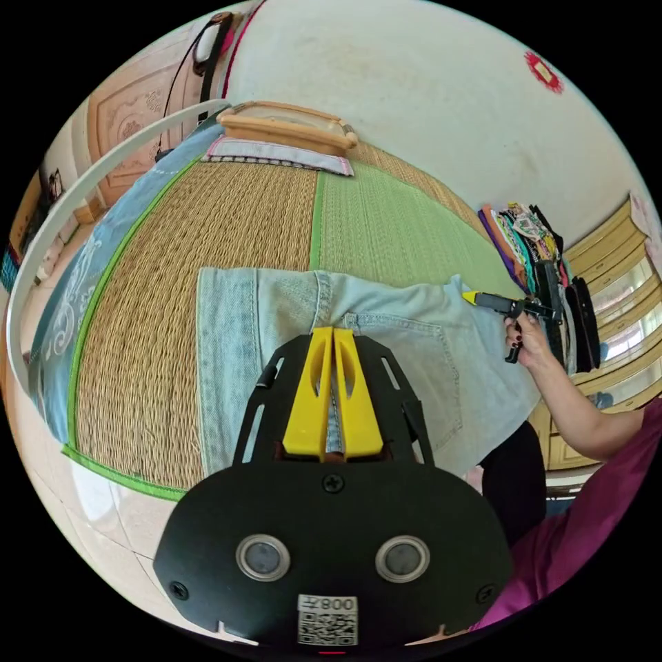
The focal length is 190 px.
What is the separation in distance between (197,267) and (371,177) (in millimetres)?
586

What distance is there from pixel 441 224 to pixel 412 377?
0.63 m

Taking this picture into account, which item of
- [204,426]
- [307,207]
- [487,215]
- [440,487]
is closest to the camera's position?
[440,487]

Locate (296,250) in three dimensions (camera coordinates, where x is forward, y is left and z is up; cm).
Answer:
(29.9, 6.1, 14.3)

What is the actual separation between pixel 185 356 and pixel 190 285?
0.10m

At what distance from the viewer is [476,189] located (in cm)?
79.8

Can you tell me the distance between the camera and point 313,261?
0.30 m

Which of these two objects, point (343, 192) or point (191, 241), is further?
point (343, 192)

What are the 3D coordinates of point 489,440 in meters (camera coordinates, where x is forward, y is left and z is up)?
(0.303, -0.339, -0.224)

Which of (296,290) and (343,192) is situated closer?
(296,290)

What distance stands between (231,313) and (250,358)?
0.05 meters

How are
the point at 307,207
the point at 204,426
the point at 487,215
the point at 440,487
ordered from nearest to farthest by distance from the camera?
the point at 440,487 < the point at 204,426 < the point at 307,207 < the point at 487,215

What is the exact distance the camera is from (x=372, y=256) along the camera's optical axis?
356 millimetres

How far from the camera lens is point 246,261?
0.26 metres

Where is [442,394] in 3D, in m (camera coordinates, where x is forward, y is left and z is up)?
(0.284, -0.180, -0.095)

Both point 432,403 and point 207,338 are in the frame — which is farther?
point 432,403

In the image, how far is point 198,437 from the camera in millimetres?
165

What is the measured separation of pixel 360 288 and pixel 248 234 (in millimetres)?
210

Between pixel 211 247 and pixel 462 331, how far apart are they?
485mm

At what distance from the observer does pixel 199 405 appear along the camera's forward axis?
0.516ft

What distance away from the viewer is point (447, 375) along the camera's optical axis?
30.1cm

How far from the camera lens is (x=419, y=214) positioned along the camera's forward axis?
1.725 ft

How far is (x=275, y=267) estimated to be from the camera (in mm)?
274
